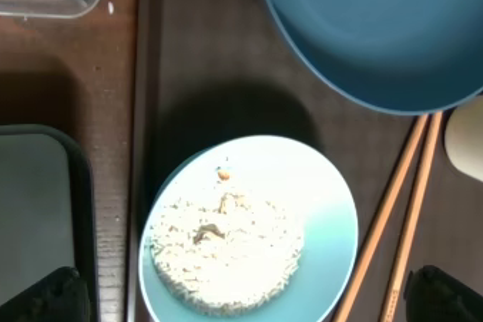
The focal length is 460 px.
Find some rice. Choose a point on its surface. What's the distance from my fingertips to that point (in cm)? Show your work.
Where the fingertips would meet: at (239, 291), depth ~ 9.5 cm
Rice: at (227, 240), depth ~ 26.9 cm
Ahead = object depth - fingertip depth = 26.9 - 9.5 = 17.4 cm
Right of the fingertips ~ -0.9 cm
Down from the fingertips ~ 3.1 cm
Straight-line distance = sqrt(ahead**2 + right**2 + down**2) = sqrt(17.4**2 + (-0.9)**2 + 3.1**2) = 17.7 cm
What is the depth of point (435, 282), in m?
0.078
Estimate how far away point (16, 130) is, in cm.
23.0
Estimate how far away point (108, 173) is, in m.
0.252
